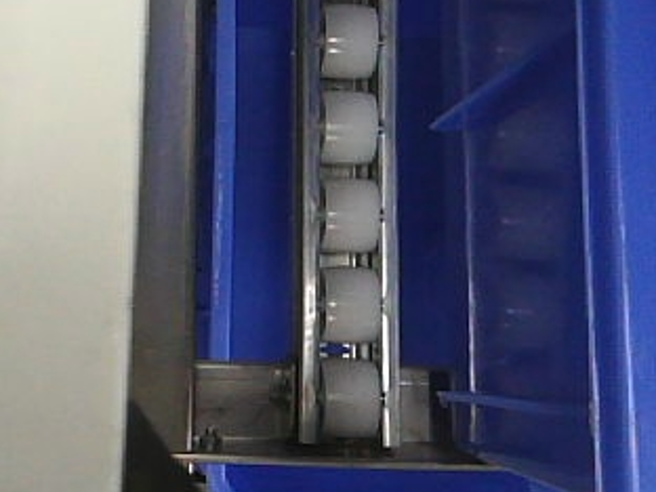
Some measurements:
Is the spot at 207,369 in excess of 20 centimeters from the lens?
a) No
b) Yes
b) Yes
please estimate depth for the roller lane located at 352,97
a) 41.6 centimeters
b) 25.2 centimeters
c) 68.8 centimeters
a) 41.6 centimeters
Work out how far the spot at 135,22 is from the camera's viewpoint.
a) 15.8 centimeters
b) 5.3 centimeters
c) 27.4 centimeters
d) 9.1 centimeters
d) 9.1 centimeters
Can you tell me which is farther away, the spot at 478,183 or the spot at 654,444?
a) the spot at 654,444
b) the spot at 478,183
b) the spot at 478,183
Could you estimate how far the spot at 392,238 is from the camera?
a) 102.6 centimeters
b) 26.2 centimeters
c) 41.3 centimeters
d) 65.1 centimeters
c) 41.3 centimeters
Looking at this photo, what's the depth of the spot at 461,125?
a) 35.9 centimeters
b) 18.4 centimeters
a) 35.9 centimeters
